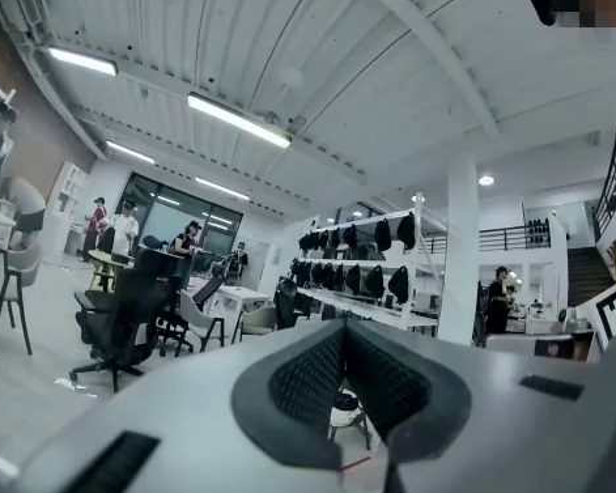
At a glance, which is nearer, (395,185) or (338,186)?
(395,185)

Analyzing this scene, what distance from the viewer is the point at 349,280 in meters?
1.74

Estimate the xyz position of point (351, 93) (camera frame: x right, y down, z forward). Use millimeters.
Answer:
(373, -1474, 1535)

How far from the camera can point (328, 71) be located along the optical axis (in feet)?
4.46

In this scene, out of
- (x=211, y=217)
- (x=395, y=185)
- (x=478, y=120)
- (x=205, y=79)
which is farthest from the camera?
(x=211, y=217)

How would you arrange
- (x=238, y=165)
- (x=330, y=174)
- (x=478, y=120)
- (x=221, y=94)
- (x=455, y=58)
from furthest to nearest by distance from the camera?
1. (x=238, y=165)
2. (x=330, y=174)
3. (x=221, y=94)
4. (x=478, y=120)
5. (x=455, y=58)

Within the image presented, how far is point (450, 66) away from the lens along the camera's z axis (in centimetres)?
79.3

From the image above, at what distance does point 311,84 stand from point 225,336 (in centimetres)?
263.5

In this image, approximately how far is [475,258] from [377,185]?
1755mm

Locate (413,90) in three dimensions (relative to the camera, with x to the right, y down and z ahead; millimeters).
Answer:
(907, -1390, 1273)

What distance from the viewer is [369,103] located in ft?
5.22

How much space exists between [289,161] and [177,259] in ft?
7.82

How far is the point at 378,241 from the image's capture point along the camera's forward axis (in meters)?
1.57

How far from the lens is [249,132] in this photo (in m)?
2.57

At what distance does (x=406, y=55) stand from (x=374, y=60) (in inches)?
10.31

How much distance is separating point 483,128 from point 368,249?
1.78 m

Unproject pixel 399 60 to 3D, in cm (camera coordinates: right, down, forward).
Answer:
(67.8, -148.0, 105.5)

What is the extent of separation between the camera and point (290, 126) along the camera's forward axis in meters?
2.23

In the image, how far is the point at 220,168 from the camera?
3.81m

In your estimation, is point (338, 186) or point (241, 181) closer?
point (338, 186)

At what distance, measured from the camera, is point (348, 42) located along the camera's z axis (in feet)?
3.42

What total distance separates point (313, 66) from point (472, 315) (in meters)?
2.59

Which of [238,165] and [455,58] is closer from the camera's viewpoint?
[455,58]
